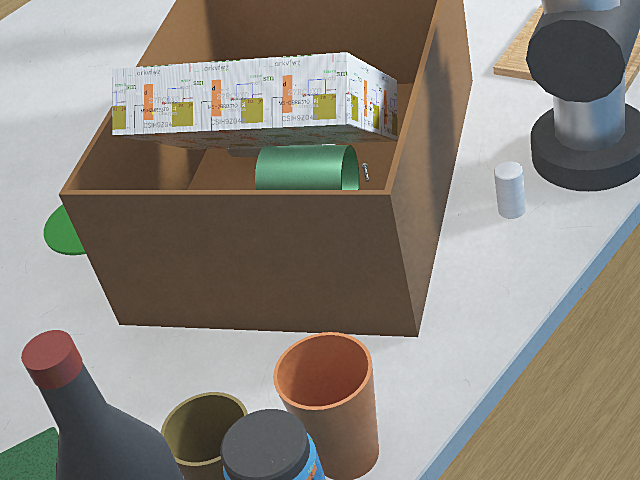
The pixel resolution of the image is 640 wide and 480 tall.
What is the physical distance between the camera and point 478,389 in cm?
90.0

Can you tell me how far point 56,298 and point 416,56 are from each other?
0.487 meters

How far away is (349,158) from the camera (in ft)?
3.533

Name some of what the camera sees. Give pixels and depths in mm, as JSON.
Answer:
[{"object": "cylinder", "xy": [510, 190], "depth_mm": 1023}, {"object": "mug", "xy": [307, 168], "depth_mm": 1032}]

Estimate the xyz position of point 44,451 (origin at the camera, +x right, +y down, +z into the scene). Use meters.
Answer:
(-0.236, 0.181, 0.908)

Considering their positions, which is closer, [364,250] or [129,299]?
[364,250]

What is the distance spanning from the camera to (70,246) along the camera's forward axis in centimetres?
114.6

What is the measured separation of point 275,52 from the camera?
1.263 meters

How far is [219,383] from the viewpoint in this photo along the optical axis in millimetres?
962

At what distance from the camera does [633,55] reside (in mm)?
1205

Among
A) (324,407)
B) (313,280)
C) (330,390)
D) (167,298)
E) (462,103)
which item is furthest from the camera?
(462,103)

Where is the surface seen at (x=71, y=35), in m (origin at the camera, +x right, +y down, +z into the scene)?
(-0.354, -0.291, 1.509)

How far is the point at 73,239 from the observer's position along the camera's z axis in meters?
1.154

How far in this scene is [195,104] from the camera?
91.9 centimetres

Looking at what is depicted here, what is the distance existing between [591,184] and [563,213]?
0.041 m

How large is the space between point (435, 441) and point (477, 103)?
469 mm

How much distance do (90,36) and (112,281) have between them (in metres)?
0.607
